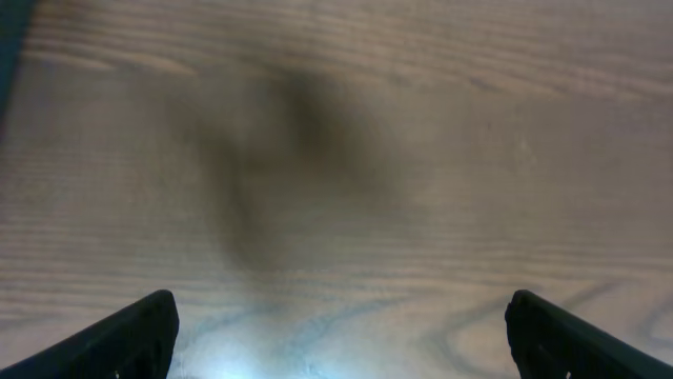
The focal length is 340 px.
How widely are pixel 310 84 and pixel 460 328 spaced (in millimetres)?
235

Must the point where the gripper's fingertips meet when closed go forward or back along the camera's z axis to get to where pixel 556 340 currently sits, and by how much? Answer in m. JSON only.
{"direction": "back", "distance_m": 0.022}

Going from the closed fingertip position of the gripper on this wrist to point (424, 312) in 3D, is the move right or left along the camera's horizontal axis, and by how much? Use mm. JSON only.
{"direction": "right", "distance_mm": 68}

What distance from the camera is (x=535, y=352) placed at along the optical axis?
0.082 m

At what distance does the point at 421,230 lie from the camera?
28.2cm

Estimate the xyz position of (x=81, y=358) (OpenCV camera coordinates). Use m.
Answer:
(-0.047, 0.031, 0.062)

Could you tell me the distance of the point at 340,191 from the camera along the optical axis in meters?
0.277

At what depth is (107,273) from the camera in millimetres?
237

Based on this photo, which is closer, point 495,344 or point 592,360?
point 592,360

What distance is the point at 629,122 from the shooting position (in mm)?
341

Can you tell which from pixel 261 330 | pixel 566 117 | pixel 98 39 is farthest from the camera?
pixel 566 117

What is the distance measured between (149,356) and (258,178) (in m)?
0.192

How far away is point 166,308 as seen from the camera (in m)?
0.091

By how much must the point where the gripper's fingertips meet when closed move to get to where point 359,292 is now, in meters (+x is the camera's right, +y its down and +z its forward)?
(0.016, 0.045, 0.168)

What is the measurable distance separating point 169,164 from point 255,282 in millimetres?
110

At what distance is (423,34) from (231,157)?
0.210 meters

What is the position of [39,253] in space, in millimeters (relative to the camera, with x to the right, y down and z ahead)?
(-206, 43, 232)

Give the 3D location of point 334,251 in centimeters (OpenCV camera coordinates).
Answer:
(-0.3, 4.7, 26.7)

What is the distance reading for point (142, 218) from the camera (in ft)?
0.813

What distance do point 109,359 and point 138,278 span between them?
7.77 inches

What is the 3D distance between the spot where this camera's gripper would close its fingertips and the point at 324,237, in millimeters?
173

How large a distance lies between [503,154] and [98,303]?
13.49 inches

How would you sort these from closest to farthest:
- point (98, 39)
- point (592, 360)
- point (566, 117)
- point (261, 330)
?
point (592, 360), point (261, 330), point (98, 39), point (566, 117)

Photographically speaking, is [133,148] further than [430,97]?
No

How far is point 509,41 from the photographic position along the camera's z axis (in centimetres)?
33.6

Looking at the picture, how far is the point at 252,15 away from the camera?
29.5 cm

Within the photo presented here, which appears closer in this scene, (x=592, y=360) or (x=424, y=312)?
(x=592, y=360)
